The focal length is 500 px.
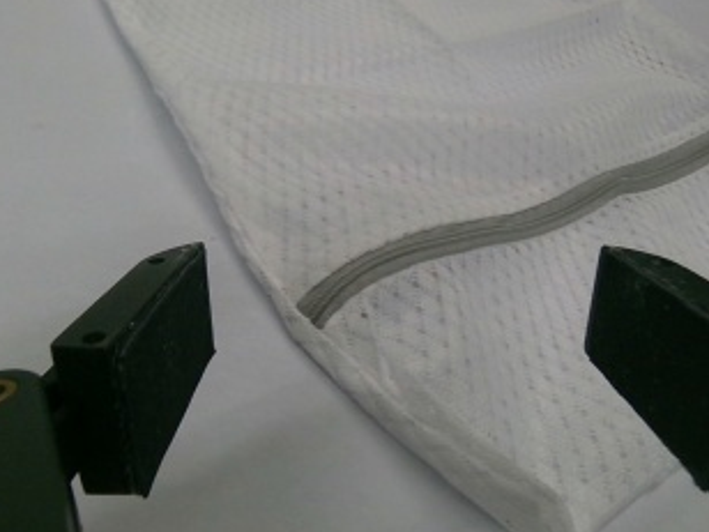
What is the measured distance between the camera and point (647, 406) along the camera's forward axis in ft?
0.281

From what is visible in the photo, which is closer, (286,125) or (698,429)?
(698,429)

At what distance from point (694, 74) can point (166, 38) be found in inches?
11.69

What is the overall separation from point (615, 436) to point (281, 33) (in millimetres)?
218

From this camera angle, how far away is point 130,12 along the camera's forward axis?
0.760 ft

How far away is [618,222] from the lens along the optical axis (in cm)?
20.1

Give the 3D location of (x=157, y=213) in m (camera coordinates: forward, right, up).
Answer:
(0.170, -0.067, 0.018)

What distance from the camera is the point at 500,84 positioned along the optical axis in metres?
0.247

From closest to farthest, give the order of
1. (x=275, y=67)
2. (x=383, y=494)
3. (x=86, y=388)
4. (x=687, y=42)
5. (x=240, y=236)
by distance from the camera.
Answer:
(x=86, y=388), (x=383, y=494), (x=240, y=236), (x=275, y=67), (x=687, y=42)

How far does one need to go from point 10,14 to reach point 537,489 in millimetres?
283

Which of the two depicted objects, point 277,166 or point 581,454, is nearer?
point 581,454

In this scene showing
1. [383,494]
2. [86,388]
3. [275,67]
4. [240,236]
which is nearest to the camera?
[86,388]

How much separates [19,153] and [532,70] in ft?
0.780

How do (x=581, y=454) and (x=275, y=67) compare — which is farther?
(x=275, y=67)

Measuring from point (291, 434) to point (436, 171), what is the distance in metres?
0.114

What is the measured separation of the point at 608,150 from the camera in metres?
0.228

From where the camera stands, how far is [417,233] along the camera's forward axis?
0.572ft

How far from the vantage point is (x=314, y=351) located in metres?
0.147

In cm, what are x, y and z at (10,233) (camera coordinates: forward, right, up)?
(15.6, -10.9, 1.0)

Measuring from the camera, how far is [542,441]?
14.4 centimetres

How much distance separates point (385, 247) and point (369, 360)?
1.61 inches

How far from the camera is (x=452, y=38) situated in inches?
10.50

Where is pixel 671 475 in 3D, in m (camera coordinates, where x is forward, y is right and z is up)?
(0.143, 0.091, -0.060)
